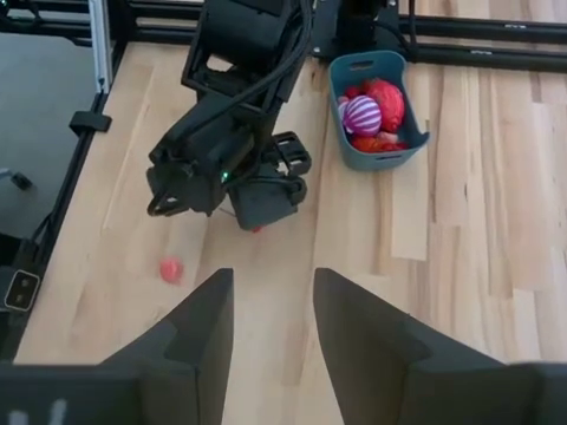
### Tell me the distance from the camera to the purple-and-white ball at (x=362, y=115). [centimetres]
It's 49.5cm away.

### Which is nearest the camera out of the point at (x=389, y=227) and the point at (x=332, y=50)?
That would be the point at (x=389, y=227).

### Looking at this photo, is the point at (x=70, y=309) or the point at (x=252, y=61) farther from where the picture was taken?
Looks like the point at (x=70, y=309).

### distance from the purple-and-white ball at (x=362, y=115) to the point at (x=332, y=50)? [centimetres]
Looks like 14.5cm.

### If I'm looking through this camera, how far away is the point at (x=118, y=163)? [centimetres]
The depth is 52.2cm.

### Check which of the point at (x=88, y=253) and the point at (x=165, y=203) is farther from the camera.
The point at (x=88, y=253), by depth.

